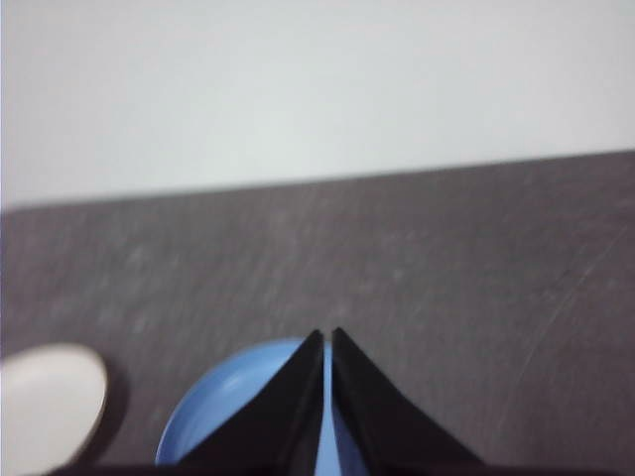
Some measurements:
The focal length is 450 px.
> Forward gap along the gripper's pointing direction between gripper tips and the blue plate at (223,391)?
250 mm
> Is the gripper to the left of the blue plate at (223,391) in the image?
Nope
